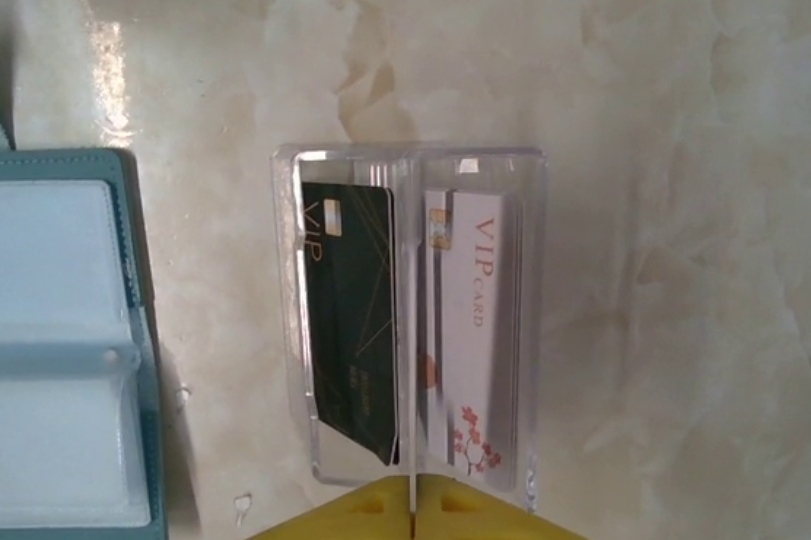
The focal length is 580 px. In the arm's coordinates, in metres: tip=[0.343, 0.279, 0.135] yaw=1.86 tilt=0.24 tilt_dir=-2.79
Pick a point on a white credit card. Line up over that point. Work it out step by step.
White credit card: at (467, 342)
Spot straight below the gripper: (416, 357)
Gap right in the picture ~ 0.014 m
Gap up in the picture ~ 0.005 m
Picture right, in the arm's axes = (cos(yaw), sin(yaw)) = (cos(1.86), sin(1.86)) = (-0.285, 0.958)
Picture up, in the arm's axes = (-sin(yaw), cos(yaw)) = (-0.958, -0.285)
Move = gap right * picture right + gap up * picture up = 0.014 * (-0.285, 0.958) + 0.005 * (-0.958, -0.285) = (-0.009, 0.012) m
Target = tip + move = (0.343, 0.279) + (-0.009, 0.012) = (0.334, 0.291) m
Length of the move = sqrt((-0.009)**2 + 0.012**2) = 0.015 m
Lined up to begin with (within 0.02 m)? 0.015 < 0.02, so yes
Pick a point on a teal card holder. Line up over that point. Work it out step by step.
Teal card holder: at (53, 410)
Spot straight below the gripper: (416, 357)
Gap right in the picture ~ -0.132 m
Gap up in the picture ~ -0.032 m
Picture right, in the arm's axes = (cos(yaw), sin(yaw)) = (cos(1.86), sin(1.86)) = (-0.285, 0.958)
Picture up, in the arm's axes = (-sin(yaw), cos(yaw)) = (-0.958, -0.285)
Move = gap right * picture right + gap up * picture up = -0.132 * (-0.285, 0.958) + (-0.032) * (-0.958, -0.285) = (0.068, -0.117) m
Target = tip + move = (0.343, 0.279) + (0.068, -0.117) = (0.411, 0.162) m
Length of the move = sqrt(0.068**2 + (-0.117)**2) = 0.135 m
Lined up to begin with (within 0.02 m)? 0.135 >= 0.02, so no
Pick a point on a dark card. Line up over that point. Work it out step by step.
Dark card: at (347, 218)
Spot straight below the gripper: (416, 357)
Gap right in the picture ~ -0.021 m
Gap up in the picture ~ 0.039 m
Picture right, in the arm's axes = (cos(yaw), sin(yaw)) = (cos(1.86), sin(1.86)) = (-0.285, 0.958)
Picture up, in the arm's axes = (-sin(yaw), cos(yaw)) = (-0.958, -0.285)
Move = gap right * picture right + gap up * picture up = -0.021 * (-0.285, 0.958) + 0.039 * (-0.958, -0.285) = (-0.031, -0.031) m
Target = tip + move = (0.343, 0.279) + (-0.031, -0.031) = (0.312, 0.248) m
Length of the move = sqrt((-0.031)**2 + (-0.031)**2) = 0.044 m
Lined up to begin with (within 0.02 m)? 0.044 >= 0.02, so no
